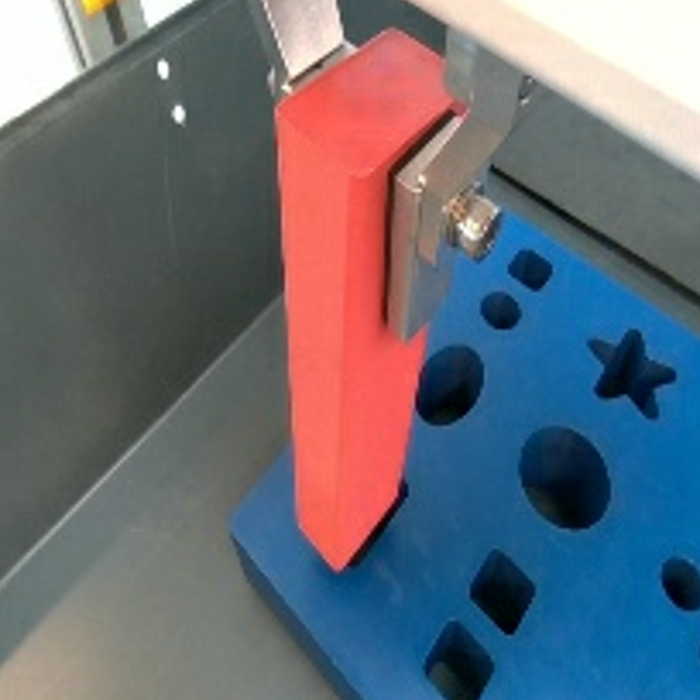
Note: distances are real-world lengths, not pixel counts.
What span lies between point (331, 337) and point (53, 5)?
286mm

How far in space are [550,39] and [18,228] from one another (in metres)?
0.260

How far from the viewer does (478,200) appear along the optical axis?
0.107 meters

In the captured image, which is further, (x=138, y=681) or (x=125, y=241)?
(x=125, y=241)

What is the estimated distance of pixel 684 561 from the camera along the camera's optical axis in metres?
0.237

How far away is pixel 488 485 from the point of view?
25.6 cm

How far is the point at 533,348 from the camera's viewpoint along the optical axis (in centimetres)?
29.3

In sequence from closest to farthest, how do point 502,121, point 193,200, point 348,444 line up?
point 502,121, point 348,444, point 193,200

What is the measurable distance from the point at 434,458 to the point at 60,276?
20.3 cm

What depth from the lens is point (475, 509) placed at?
0.250m

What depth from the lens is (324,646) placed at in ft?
0.731

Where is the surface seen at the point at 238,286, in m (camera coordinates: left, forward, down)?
(0.075, 0.360, -0.032)

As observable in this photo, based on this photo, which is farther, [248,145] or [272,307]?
[272,307]

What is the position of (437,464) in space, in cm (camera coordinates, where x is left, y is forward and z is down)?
(-4.3, 26.2, 4.2)

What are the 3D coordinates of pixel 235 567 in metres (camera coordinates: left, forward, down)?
(0.063, 0.290, 0.090)

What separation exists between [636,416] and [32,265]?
30.8 centimetres

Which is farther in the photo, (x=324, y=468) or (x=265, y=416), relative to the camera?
(x=265, y=416)

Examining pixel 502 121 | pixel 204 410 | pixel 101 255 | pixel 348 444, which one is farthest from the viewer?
pixel 204 410

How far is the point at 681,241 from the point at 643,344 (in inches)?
4.46

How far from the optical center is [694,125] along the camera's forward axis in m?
0.065

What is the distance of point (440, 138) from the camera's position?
0.371ft

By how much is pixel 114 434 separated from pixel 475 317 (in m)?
0.219

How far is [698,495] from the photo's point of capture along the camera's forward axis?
0.250m
